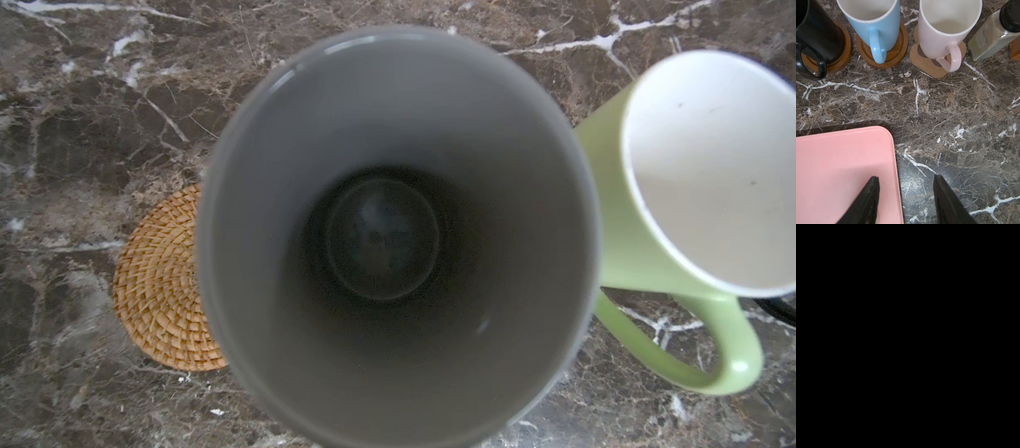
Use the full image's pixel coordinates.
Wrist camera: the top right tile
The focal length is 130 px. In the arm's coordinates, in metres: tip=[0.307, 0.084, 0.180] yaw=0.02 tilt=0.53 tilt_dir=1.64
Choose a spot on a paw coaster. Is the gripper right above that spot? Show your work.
Paw coaster: pixel (933, 65)
Where the gripper would land: (907, 141)
Gap right in the picture ≈ 0.055 m
Gap up in the picture ≈ 0.148 m
Picture right, in the arm's axes = (cos(yaw), sin(yaw)) = (cos(0.02), sin(0.02)) = (1.000, 0.020)
Picture up, in the arm's axes = (-sin(yaw), cos(yaw)) = (-0.020, 1.000)
Move = gap right · picture right + gap up · picture up = 0.055 · (1.000, 0.020) + 0.148 · (-0.020, 1.000) = (0.052, 0.149) m
New position = tip + move = (0.307, 0.084) + (0.052, 0.149) = (0.359, 0.233) m
Distance to move = √(0.052² + 0.149²) = 0.158 m
Lined up (within 0.02 m)? 0.158 ≥ 0.02, so no
